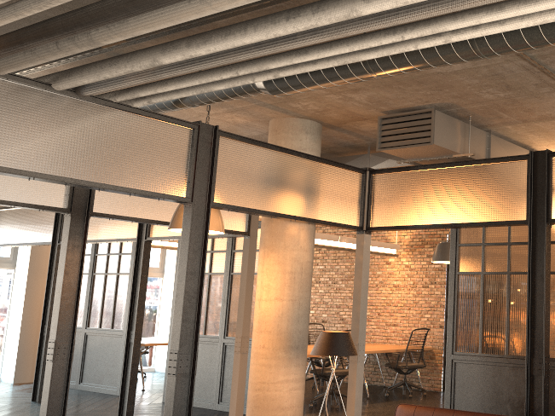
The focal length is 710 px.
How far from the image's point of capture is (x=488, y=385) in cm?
695

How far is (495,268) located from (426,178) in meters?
1.33

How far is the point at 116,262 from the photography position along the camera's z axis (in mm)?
12003

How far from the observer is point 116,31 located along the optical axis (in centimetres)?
388

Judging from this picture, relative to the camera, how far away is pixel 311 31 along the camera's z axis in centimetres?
359

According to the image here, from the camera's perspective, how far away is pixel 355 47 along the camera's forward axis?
146 inches

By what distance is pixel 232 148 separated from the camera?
6015mm

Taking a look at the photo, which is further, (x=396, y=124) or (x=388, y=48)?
(x=396, y=124)

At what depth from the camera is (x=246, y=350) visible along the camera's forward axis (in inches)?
319

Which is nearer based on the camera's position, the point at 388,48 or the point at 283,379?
the point at 388,48

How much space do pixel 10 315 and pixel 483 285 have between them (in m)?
8.97

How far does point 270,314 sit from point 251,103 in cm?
187

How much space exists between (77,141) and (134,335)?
4.73m

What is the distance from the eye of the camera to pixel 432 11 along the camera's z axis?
308 cm

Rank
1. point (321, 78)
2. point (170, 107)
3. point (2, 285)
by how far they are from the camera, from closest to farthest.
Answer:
point (321, 78), point (170, 107), point (2, 285)

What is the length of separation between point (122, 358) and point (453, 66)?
8053 mm

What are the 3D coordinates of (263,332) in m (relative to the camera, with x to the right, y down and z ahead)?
(-0.10, 1.10, 6.58)

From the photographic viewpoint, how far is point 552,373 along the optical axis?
6444 mm

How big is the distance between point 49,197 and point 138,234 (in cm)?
296

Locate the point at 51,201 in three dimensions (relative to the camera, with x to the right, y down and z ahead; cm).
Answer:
(-184, -6, 683)

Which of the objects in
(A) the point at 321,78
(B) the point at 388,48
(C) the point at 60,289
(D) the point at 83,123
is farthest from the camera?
(C) the point at 60,289

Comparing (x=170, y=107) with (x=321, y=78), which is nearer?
(x=321, y=78)

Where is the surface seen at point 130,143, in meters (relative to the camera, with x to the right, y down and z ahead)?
(-0.97, -0.45, 5.42)
